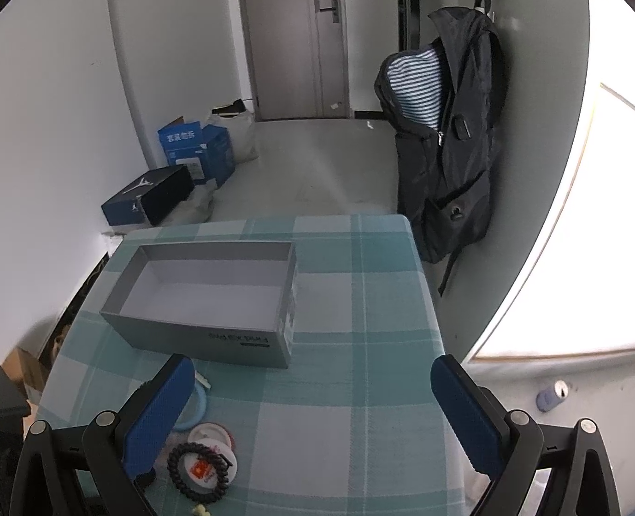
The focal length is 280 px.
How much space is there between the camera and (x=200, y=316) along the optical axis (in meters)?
0.274

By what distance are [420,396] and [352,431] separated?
0.203 ft

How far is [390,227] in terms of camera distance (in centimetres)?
35.9

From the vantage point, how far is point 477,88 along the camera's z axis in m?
0.311

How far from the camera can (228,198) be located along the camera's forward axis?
4.286 ft

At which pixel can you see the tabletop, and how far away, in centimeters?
(354,415), 19.6 centimeters

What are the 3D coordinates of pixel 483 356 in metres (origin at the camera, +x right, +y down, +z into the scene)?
(0.350, 0.201, 0.497)

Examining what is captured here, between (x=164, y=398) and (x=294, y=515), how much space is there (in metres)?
0.154

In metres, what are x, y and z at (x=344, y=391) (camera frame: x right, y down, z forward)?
(0.022, 0.108, 0.212)

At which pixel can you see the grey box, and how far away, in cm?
(215,309), 27.9 cm

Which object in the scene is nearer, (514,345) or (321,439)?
(321,439)

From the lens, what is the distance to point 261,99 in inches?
87.27

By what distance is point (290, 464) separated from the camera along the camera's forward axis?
17.0cm

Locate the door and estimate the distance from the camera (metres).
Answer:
(294,37), 1.799 metres

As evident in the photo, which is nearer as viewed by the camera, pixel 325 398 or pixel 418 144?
pixel 325 398

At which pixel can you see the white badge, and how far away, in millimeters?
(202, 468), 157 millimeters

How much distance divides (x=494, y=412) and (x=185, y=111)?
1830 millimetres

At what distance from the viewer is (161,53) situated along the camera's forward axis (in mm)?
1060

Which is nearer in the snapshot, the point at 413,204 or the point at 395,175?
the point at 413,204

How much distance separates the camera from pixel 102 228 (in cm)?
92.4

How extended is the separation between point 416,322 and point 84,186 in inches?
46.95
